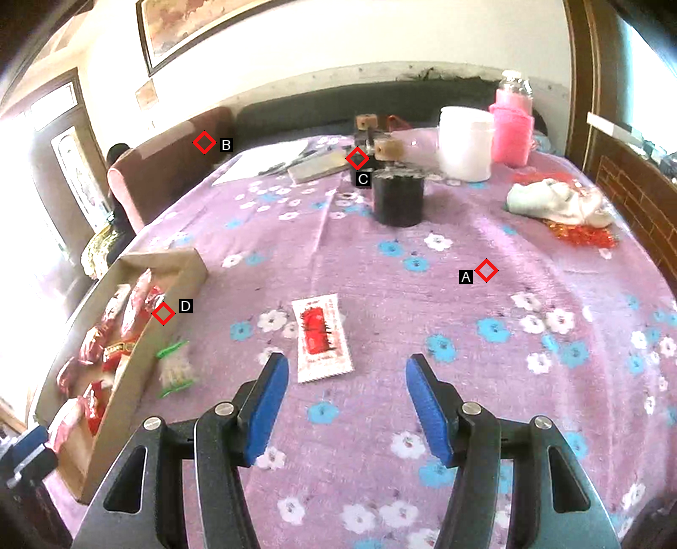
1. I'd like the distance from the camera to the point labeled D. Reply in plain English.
In camera coordinates, the point labeled D has a depth of 204 millimeters.
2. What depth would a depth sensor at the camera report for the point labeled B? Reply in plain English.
The point labeled B is at a depth of 1256 millimeters.
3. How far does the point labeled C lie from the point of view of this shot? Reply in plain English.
Measured from the camera, the point labeled C is 321 millimeters away.
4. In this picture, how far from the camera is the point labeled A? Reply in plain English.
The camera sees the point labeled A at a depth of 212 millimeters.
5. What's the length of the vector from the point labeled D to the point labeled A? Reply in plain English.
The real-world distance between the point labeled D and the point labeled A is approximately 304 millimeters.
